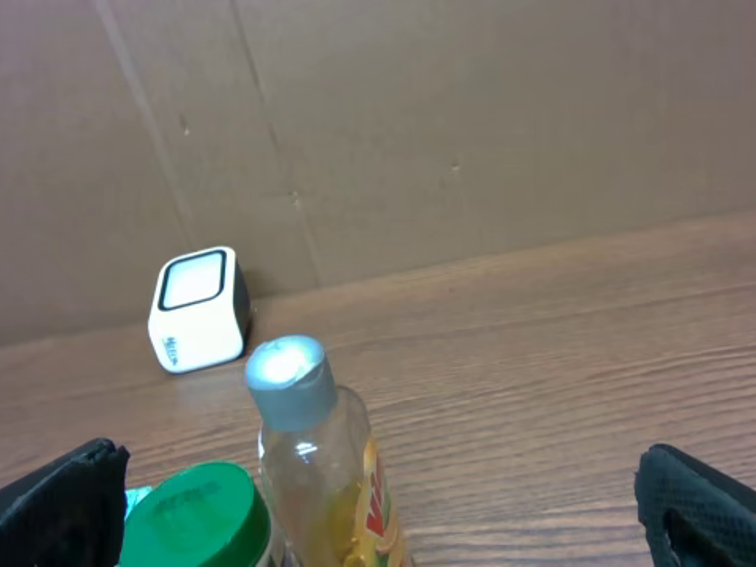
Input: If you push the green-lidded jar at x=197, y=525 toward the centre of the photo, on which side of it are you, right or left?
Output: Left
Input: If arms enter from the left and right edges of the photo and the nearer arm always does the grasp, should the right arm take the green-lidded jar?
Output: No
